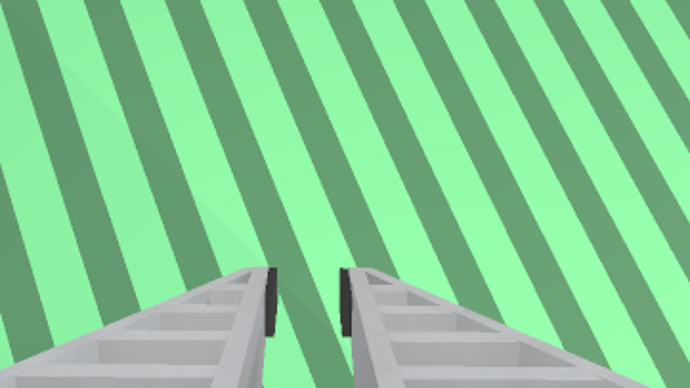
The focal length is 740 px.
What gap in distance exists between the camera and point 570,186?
359 millimetres

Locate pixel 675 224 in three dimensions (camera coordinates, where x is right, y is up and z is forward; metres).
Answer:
(0.156, -0.014, 0.363)

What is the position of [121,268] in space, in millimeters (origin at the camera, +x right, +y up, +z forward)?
(-94, -31, 305)

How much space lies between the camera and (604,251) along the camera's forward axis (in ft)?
1.153

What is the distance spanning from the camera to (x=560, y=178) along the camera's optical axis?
359 mm

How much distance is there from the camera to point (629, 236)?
14.03 inches

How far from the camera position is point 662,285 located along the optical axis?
13.84 inches

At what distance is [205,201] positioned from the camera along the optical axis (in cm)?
32.1

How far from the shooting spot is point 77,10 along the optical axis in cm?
33.7

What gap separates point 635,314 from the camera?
13.56 inches

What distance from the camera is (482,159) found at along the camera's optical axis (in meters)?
0.354
